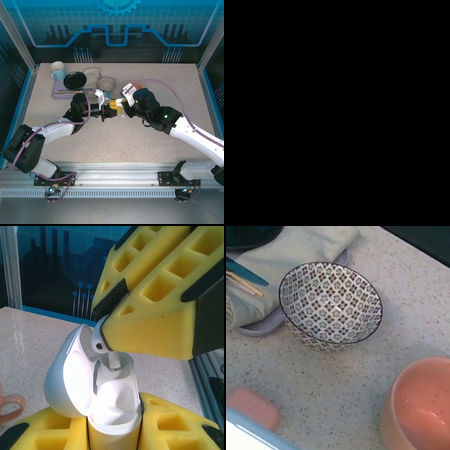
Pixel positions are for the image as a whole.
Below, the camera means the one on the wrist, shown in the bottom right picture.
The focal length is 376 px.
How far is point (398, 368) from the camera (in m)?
0.453
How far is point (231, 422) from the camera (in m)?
0.106
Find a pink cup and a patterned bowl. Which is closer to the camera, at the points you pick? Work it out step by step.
Pink cup: at (449, 421), depth: about 40.3 cm
Patterned bowl: at (330, 304), depth: about 46.7 cm
Compare the depths: 40.3 < 46.7
Closer: pink cup
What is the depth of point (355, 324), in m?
0.448
